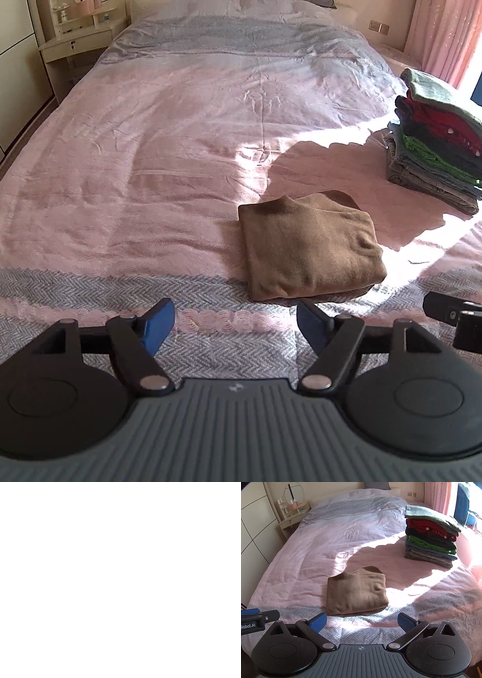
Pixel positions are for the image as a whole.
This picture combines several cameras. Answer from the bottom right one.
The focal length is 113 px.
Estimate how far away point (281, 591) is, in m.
0.522
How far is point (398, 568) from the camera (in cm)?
54.1
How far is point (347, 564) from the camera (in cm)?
58.8
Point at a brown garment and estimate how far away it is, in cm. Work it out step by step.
Location: (356, 591)
Endpoints: (326, 596), (385, 588)
Apparent size = sqrt((385 - 326)**2 + (596 - 588)**2) = 60 px
Actual size ~ 23.8 cm
Depth = focal length * actual size / apparent size = 113 * 23.8 / 60 = 44.8 cm
